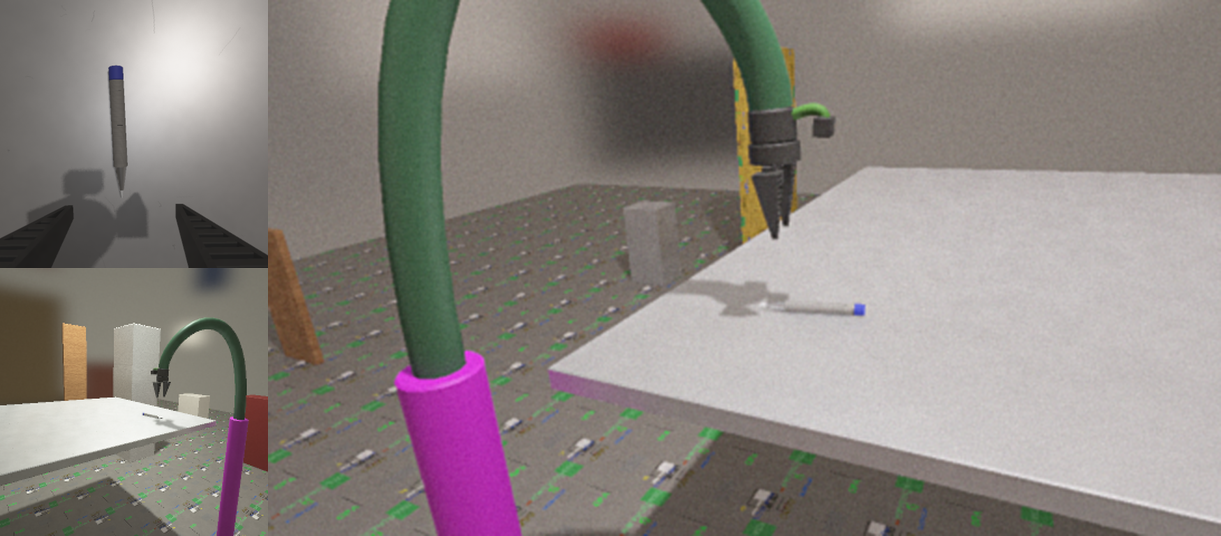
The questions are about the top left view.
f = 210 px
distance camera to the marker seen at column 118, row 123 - 22.0 centimeters
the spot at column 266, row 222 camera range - 24.4 centimeters
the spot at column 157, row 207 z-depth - 24.4 centimeters
